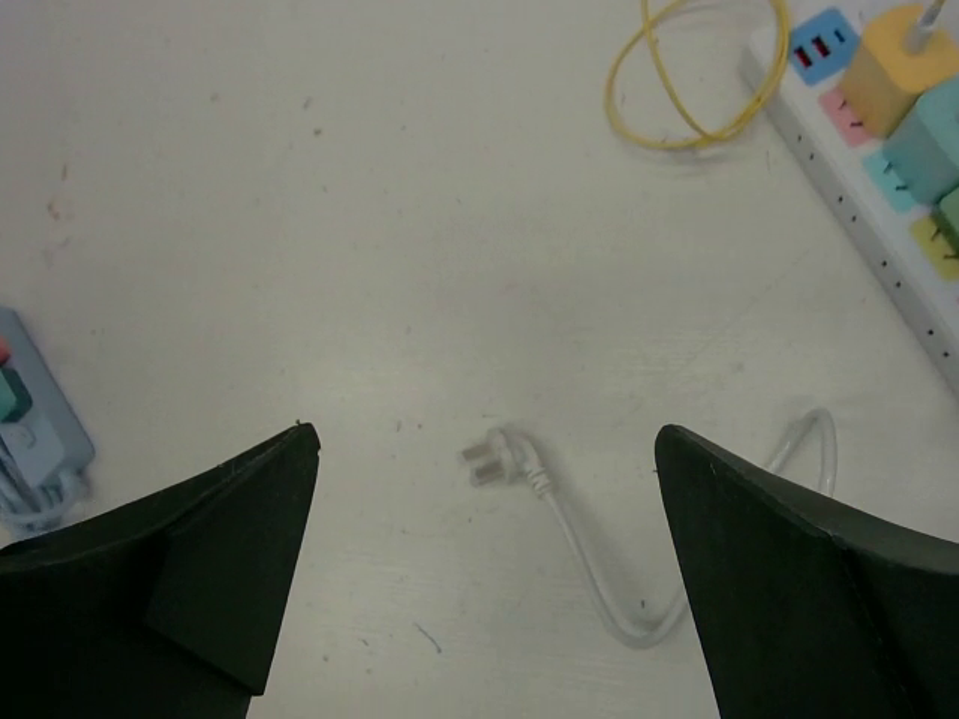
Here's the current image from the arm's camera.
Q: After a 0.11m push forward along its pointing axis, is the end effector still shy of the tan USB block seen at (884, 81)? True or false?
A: True.
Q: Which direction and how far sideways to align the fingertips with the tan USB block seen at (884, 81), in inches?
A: right: 7.4
